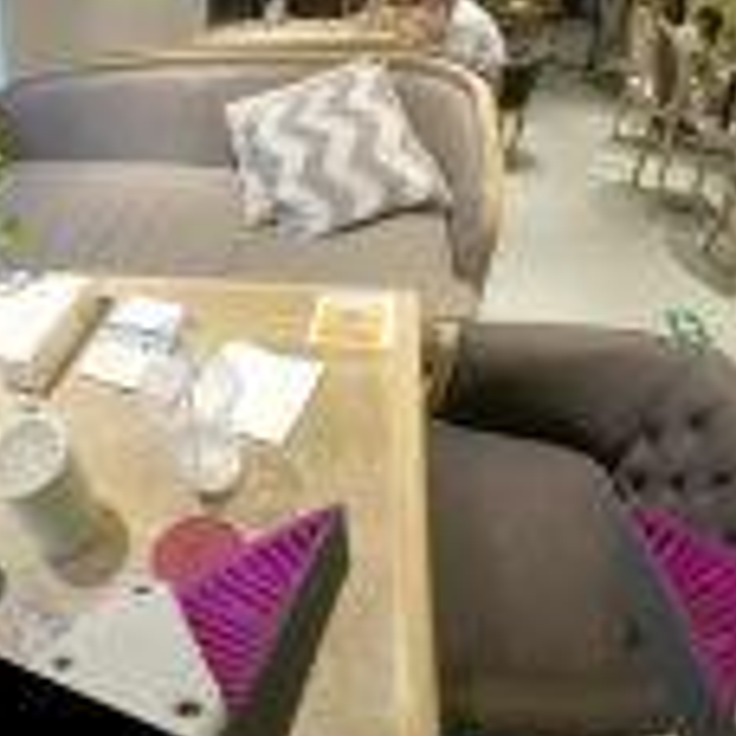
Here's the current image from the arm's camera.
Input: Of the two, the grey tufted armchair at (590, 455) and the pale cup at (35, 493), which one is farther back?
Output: the grey tufted armchair
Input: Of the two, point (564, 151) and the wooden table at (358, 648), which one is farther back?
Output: point (564, 151)
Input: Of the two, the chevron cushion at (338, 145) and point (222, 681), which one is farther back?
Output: the chevron cushion at (338, 145)
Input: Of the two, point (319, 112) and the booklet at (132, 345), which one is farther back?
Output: point (319, 112)
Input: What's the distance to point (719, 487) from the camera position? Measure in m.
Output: about 0.587 meters
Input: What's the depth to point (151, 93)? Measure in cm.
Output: about 144.3 centimeters
